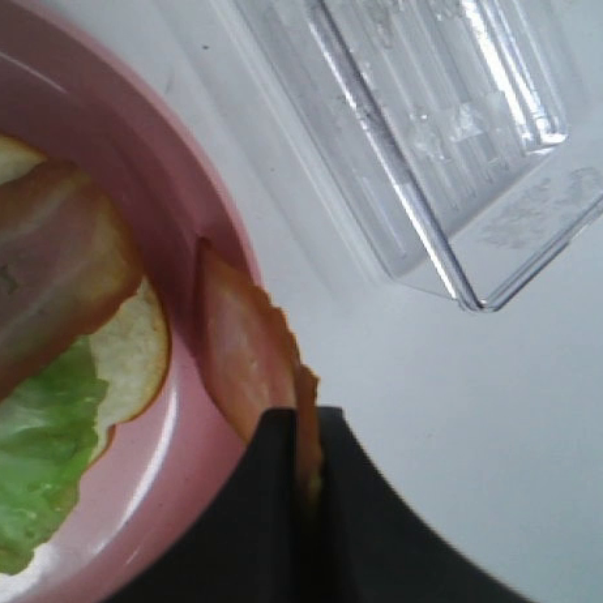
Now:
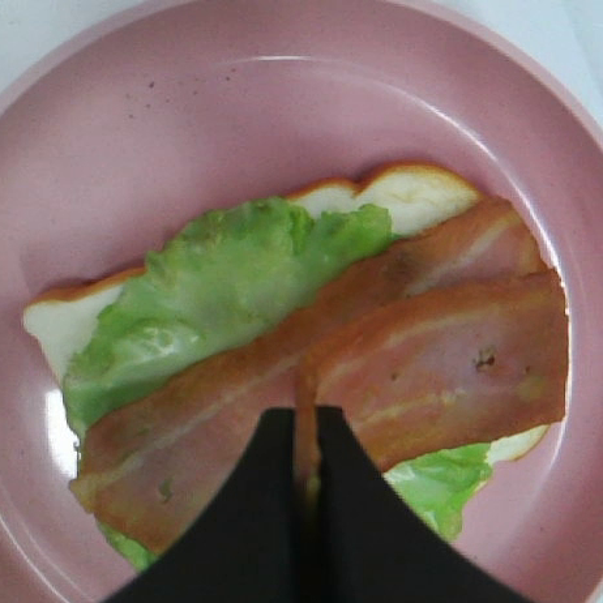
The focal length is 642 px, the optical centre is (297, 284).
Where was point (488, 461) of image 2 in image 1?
[99, 427]
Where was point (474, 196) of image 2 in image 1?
[34, 158]
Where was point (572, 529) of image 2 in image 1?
[208, 474]
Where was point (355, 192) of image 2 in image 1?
out of view
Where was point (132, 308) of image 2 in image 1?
out of view
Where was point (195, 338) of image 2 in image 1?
out of view
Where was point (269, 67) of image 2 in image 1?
out of view
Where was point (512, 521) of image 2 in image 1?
[155, 480]
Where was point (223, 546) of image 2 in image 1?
on the gripper
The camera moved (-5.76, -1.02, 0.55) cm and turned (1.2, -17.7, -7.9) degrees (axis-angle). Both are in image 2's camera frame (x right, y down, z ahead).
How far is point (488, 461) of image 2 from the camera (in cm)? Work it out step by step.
Same point in image 1: (99, 427)
Lens distortion: small
Corrected for the turn = (99, 427) rotated by (-1.2, 17.7, 7.9) degrees = (285, 420)
Parallax in x = 285 - 488 = -203 px
Pixels from centre = 285 - 297 = -12 px
Depth = (focal length * move right - pixels from centre * move ahead) / parallax = (642 * (-5.76) - (-12) * 0.55) / (-203) = (-3697.92 - (-6.6)) / (-203) = -3691.32 / (-203) = 18.2 cm
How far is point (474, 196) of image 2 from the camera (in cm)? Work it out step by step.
Same point in image 1: (34, 158)
Lens distortion: small
Corrected for the turn = (34, 158) rotated by (-1.2, 17.7, 7.9) degrees = (263, 161)
Parallax in x = 263 - 474 = -211 px
Pixels from centre = 263 - 297 = -34 px
Depth = (focal length * move right - pixels from centre * move ahead) / parallax = (642 * (-5.76) - (-34) * 0.55) / (-211) = (-3697.92 - (-18.7)) / (-211) = -3679.22 / (-211) = 17.4 cm
